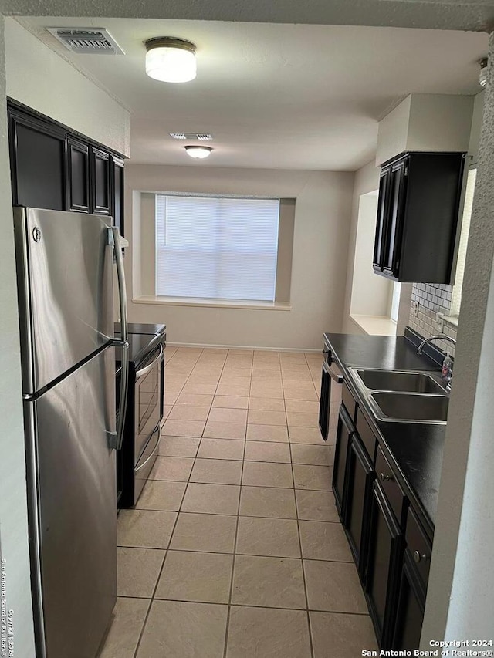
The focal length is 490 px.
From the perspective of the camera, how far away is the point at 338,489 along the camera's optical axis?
9.50 ft

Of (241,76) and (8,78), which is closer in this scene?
(8,78)

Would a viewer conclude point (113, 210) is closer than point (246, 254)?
Yes

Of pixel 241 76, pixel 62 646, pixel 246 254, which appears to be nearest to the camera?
pixel 62 646

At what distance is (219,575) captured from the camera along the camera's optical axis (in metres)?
2.37

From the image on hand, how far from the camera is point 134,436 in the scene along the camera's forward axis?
2.79 metres

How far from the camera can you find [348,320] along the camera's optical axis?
6.23m

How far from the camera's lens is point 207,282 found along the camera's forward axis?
6977 millimetres

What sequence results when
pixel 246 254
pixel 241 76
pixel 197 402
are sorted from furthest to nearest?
pixel 246 254, pixel 197 402, pixel 241 76

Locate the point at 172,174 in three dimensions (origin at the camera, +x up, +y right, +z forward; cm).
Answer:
(204, -98, 643)

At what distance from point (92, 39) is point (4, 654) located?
2307 mm

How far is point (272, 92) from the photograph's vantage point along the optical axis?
286 centimetres

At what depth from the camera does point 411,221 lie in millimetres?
2934

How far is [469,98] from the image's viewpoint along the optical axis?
2.81 meters

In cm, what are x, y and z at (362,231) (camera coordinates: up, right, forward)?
(120, 141, 596)

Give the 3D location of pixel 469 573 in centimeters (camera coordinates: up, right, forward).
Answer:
(-53, 49, 106)

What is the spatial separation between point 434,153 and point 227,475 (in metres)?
2.43

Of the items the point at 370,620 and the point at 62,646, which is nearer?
the point at 62,646

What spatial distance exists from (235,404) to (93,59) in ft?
10.3

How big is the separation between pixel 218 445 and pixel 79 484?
223cm

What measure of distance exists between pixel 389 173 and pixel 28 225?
2.67m

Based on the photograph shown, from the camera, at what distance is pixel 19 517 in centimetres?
125

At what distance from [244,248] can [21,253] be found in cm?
573
